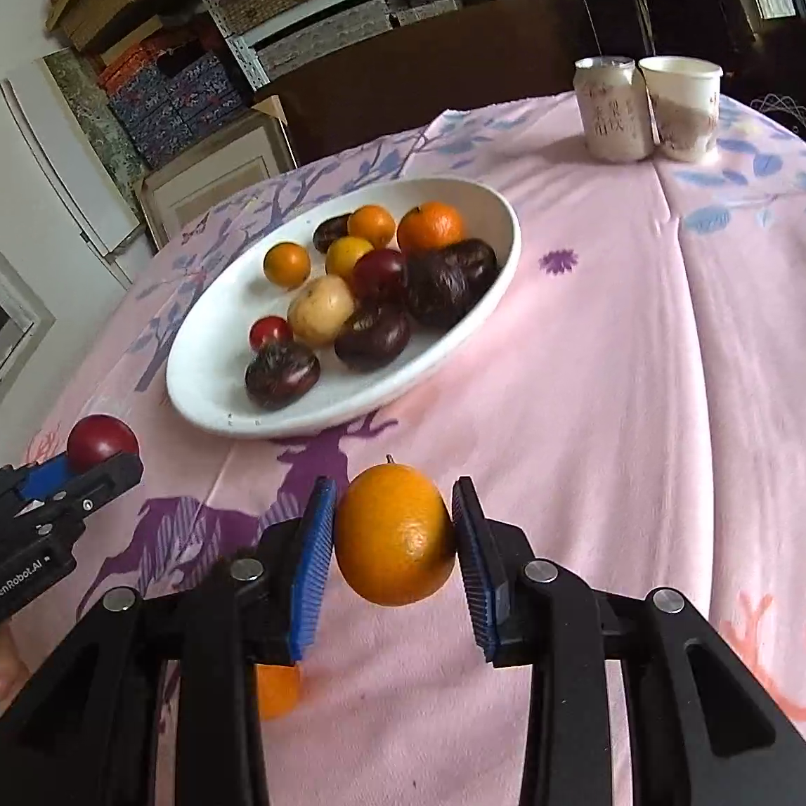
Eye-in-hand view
Operator: Suppose wrapping paper unrolled sideways across the frame reached the paper cup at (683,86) first and the dark wrinkled fruit at (281,372) second. Which edge, left or right, did it start at?
Robot: right
Operator: To slide the small orange at (285,263) away from the paper cup, which way should I push it, left or right, from the camera's view?
Robot: left
